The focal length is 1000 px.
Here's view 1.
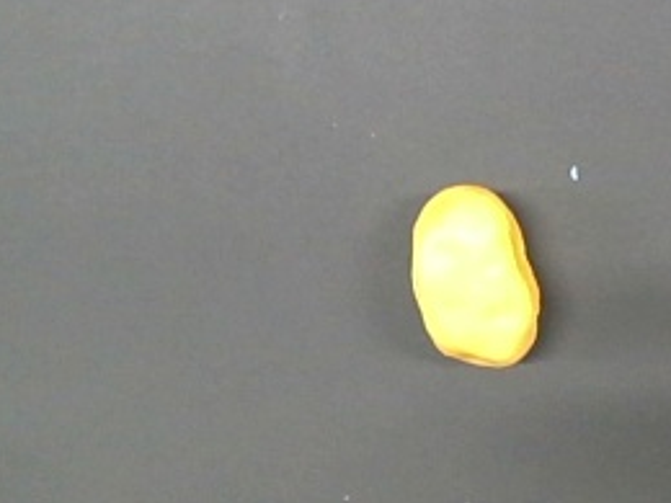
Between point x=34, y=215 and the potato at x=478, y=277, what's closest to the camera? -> potato at x=478, y=277
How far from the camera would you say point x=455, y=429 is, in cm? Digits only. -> 54.6
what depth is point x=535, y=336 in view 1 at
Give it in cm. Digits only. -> 52.8
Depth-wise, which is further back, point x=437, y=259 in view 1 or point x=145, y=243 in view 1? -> point x=145, y=243 in view 1
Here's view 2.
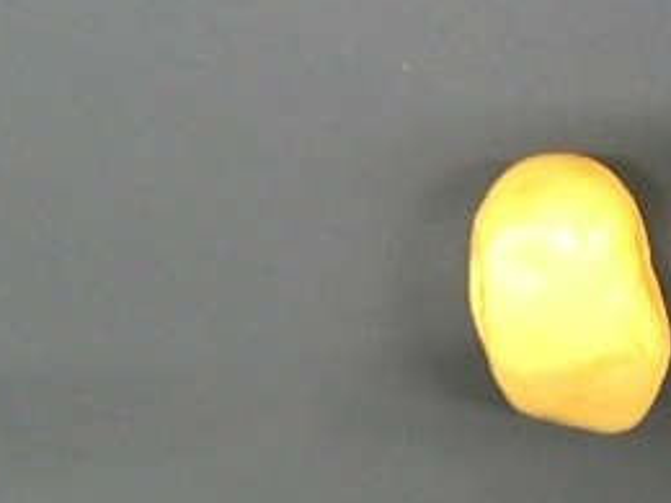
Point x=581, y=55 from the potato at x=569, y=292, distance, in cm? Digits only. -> 8.1
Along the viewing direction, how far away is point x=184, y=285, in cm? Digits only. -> 36.1
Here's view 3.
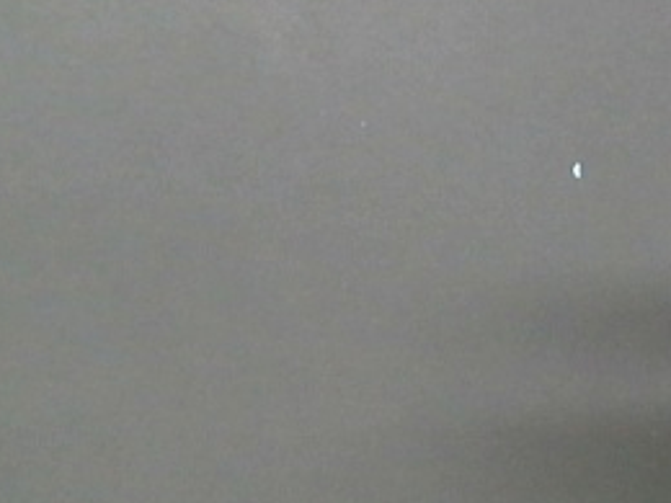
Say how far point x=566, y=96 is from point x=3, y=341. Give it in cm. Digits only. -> 31.2
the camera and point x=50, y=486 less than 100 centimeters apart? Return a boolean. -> true
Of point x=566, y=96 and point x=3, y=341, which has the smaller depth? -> point x=566, y=96
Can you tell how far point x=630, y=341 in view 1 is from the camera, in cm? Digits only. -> 51.7
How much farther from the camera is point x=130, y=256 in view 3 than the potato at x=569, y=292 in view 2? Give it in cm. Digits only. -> 24.1
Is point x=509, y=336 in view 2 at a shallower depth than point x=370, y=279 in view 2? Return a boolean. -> true
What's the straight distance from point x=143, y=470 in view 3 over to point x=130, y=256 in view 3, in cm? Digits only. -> 11.3
